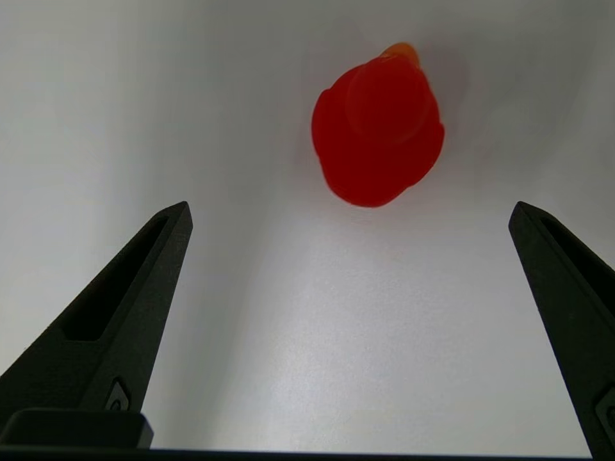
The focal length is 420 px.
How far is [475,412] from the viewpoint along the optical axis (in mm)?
183

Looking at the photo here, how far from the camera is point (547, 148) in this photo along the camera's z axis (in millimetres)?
171

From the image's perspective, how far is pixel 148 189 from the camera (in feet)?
0.617

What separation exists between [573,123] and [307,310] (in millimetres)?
137

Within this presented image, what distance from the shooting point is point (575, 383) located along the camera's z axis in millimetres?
91

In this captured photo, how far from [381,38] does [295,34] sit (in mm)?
36

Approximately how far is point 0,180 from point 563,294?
0.233m

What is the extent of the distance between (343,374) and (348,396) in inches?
0.41

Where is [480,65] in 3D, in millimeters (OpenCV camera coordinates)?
(72, -68, 170)

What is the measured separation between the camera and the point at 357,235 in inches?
7.17

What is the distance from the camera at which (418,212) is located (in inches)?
7.07

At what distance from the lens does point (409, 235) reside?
0.180m

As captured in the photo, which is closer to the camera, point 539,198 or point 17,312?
point 539,198

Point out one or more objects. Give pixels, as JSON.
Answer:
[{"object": "duck", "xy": [377, 131]}]

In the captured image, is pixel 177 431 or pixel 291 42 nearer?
pixel 291 42

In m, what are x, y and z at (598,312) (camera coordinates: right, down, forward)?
(0.060, 0.017, 0.084)

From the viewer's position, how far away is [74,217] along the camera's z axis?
7.63 inches
